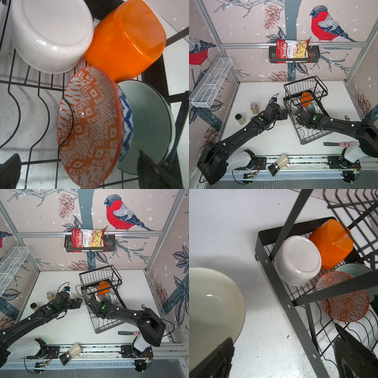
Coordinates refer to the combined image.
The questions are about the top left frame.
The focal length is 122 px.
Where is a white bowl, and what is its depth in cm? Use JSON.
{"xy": [50, 28], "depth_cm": 13.8}
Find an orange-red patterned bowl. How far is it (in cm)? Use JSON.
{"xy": [89, 127], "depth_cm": 15.6}
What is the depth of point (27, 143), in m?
0.17
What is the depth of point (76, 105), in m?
0.17
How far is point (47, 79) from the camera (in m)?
0.19
